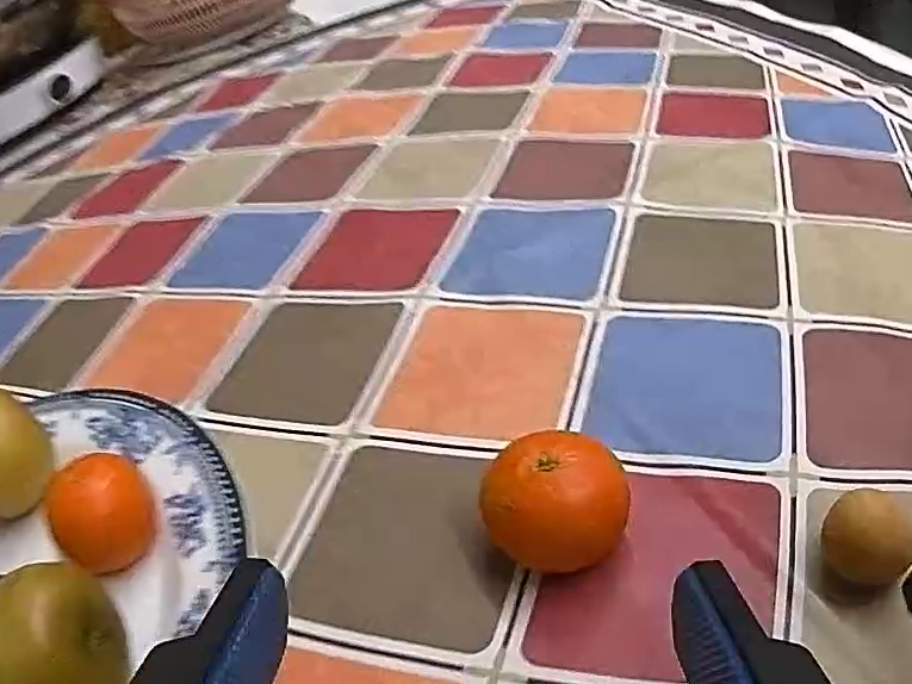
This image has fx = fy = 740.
A speaker who always confuses left and right asks for 'the left one' of the brown fruit located at 868,535 and the orange located at 557,498 in this picture. Which do they actually want, the brown fruit located at 868,535 or the orange located at 557,498?
Answer: The brown fruit.
Suppose a gust pushed the brown fruit located at 868,535 rightward in the camera's view. Would that bring it nearer to the orange located at 557,498 side to side?
Answer: No.
If the blue-and-white plate located at 93,411 were pushed to the right in the image, would it end up nearer the photo's centre?
Answer: Yes.
